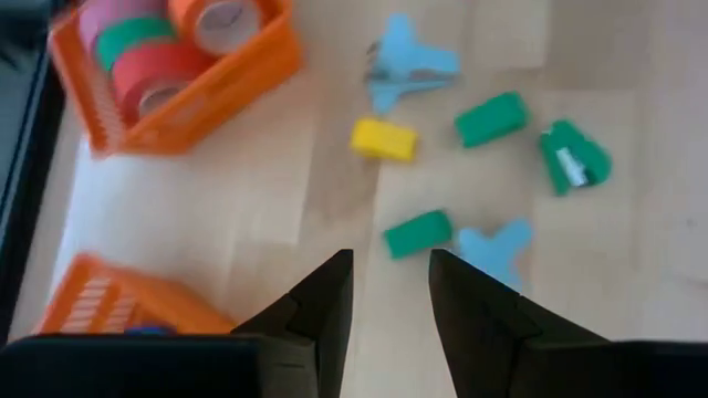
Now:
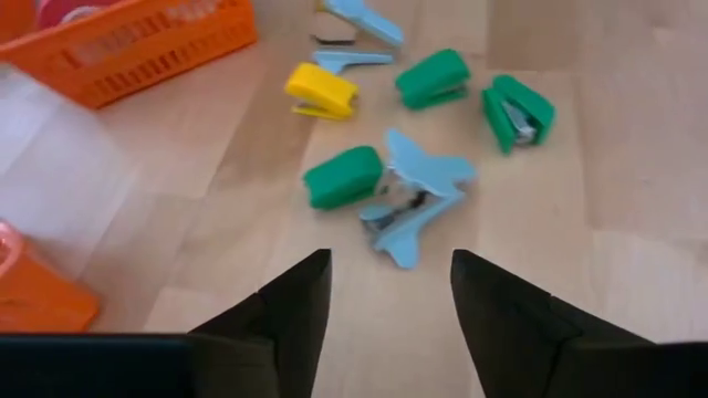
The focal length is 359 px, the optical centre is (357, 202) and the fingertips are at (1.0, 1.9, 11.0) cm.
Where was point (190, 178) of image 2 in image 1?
[281, 223]
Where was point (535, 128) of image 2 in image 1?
[590, 179]
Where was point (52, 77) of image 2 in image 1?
[151, 147]
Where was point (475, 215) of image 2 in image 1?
[527, 259]
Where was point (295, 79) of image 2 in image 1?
[360, 137]
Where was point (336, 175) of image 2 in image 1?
[412, 237]
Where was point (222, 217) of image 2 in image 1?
[318, 261]
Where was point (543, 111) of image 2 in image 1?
[599, 163]
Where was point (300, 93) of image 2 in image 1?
[366, 150]
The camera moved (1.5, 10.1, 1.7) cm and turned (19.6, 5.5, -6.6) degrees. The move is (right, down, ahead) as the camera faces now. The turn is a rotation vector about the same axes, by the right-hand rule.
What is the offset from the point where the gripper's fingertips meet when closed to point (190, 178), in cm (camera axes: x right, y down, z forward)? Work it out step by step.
Same point in image 1: (281, 223)
Lens distortion: small
Corrected for the turn = (281, 223) rotated by (-19.6, -5.5, 6.6) degrees = (226, 344)
Parallax in y = 344 - 178 = 166 px
Pixels from centre = 344 - 202 = 142 px
Depth = (focal length × move down - pixels from centre × move ahead) / parallax = (359 × 10.1 - 142 × 1.7) / 166 = (3625.9 - 241.4) / 166 = 3384.5 / 166 = 20.4 cm
Right of the camera = (x - centre x) × depth / focal length = (190 - 357) × 20.4 / 359 = -9.5 cm
Down from the camera = (y - centre y) × depth / focal length = (178 - 202) × 20.4 / 359 = -1.4 cm
Offset = (right, down, depth) - fingertips = (-9.5, -1.4, 20.4) - (1.0, 1.9, 11.0) = (-10.5, -3.3, 9.4) cm
If I closed now, would that point be between the fingertips? no
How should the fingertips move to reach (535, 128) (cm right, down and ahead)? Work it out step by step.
Same point in image 1: (590, 179)
Lens distortion: small
Corrected for the turn = (590, 179) rotated by (-19.6, -5.5, 6.6) degrees = (548, 328)
Parallax in y = 328 - 128 = 200 px
Pixels from centre = 328 - 202 = 126 px
Depth = (focal length × move down - pixels from centre × move ahead) / parallax = (359 × 10.1 - 126 × 1.7) / 200 = (3625.9 - 214.2) / 200 = 3411.7 / 200 = 17.1 cm
Right of the camera = (x - centre x) × depth / focal length = (535 - 357) × 17.1 / 359 = 8.5 cm
Down from the camera = (y - centre y) × depth / focal length = (128 - 202) × 17.1 / 359 = -3.5 cm
Offset = (right, down, depth) - fingertips = (8.5, -3.5, 17.1) - (1.0, 1.9, 11.0) = (7.5, -5.4, 6.1) cm
If I closed now, would that point be between the fingertips? no
